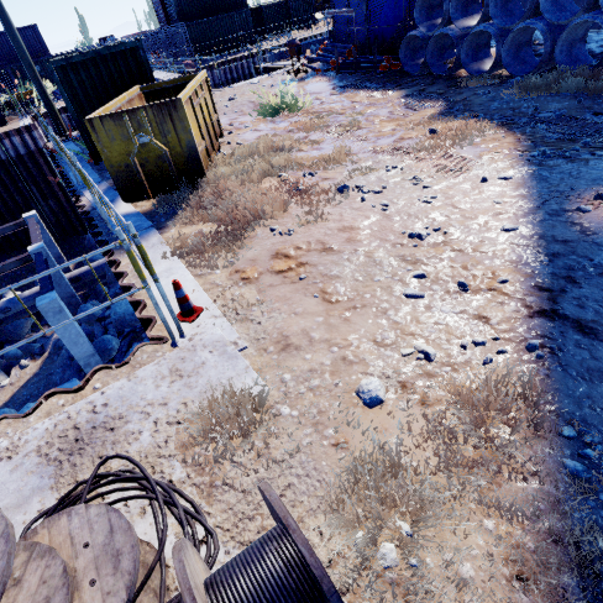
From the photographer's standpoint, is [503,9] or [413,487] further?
[503,9]

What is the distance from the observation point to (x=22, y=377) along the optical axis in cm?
1684

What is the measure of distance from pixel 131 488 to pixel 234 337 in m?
1.75

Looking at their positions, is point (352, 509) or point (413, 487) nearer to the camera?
point (352, 509)

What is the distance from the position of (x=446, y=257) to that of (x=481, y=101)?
6792 mm

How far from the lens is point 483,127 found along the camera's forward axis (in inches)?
316

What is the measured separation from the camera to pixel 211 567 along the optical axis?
2323mm

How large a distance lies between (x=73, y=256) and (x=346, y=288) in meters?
24.9

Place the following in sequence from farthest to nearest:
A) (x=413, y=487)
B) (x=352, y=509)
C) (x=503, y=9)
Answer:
(x=503, y=9), (x=413, y=487), (x=352, y=509)

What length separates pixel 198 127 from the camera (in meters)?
8.34

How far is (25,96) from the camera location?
25087 millimetres

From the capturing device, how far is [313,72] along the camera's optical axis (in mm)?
17347

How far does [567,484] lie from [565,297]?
2.06 m

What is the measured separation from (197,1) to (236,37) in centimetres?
372

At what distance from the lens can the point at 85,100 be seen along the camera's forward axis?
10.5 metres

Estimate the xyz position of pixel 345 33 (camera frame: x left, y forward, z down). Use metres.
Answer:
(-1.91, 17.75, -11.79)

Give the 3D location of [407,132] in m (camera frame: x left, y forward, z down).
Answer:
(-2.23, 8.53, -3.57)

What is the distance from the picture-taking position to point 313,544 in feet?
8.03

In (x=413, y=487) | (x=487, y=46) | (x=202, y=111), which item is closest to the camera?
(x=413, y=487)

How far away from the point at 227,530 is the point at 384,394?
151 centimetres

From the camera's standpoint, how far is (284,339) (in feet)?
13.2

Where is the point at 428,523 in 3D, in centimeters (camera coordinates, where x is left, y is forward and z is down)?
(-75, 234, 132)

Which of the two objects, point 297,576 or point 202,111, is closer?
point 297,576
